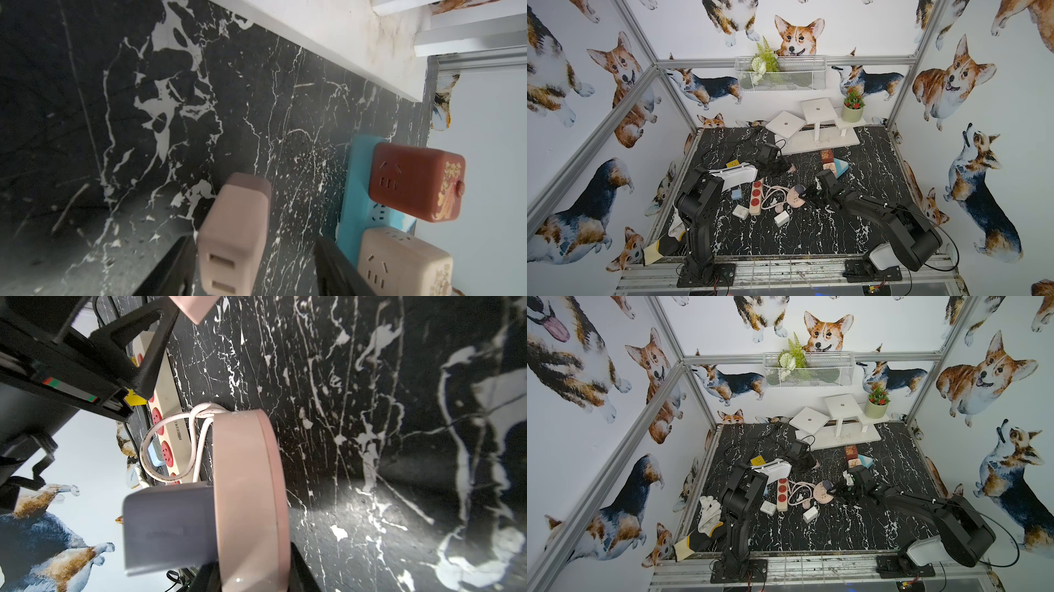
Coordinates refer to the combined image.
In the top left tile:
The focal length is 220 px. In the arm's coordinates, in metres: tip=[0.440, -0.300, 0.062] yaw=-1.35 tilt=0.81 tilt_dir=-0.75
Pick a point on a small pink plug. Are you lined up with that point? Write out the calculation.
Small pink plug: pixel (233, 237)
Going straight down, the gripper lands at: (256, 248)
Gap right in the image ≈ -0.012 m
Gap up in the image ≈ 0.009 m
Image right, in the arm's axes = (cos(yaw), sin(yaw)) = (cos(-1.35), sin(-1.35)) = (0.219, -0.976)
Image up, in the arm's axes = (-sin(yaw), cos(yaw)) = (0.976, 0.219)
Move = gap right × image right + gap up × image up = -0.012 × (0.219, -0.976) + 0.009 × (0.976, 0.219) = (0.006, 0.014) m
New position = tip + move = (0.440, -0.300) + (0.006, 0.014) = (0.446, -0.286) m
Distance to move = √(0.006² + 0.014²) = 0.015 m
Lined up (within 0.02 m)? 0.015 < 0.02, so yes
